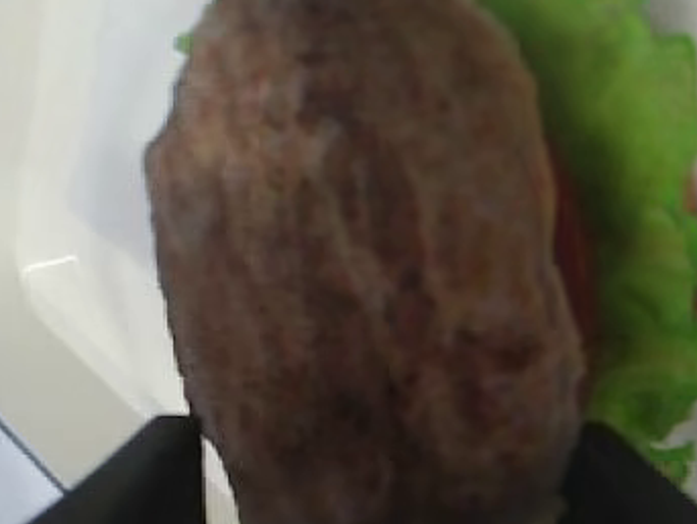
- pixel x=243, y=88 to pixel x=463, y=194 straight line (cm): 2.8
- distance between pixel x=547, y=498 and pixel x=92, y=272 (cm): 17.4
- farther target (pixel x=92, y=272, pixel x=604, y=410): pixel x=92, y=272
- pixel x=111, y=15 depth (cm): 22.9
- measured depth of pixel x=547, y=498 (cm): 11.2
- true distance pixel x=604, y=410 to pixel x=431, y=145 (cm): 5.6
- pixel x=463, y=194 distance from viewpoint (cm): 10.5
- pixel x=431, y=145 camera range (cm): 10.5
